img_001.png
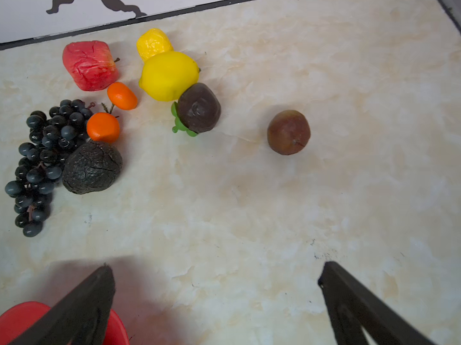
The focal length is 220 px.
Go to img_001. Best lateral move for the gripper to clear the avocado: right.
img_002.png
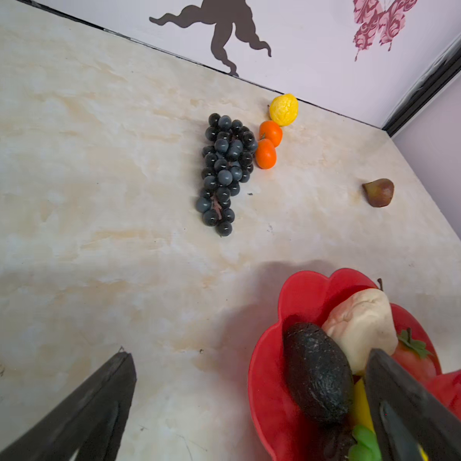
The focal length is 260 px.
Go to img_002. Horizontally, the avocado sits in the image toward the right.
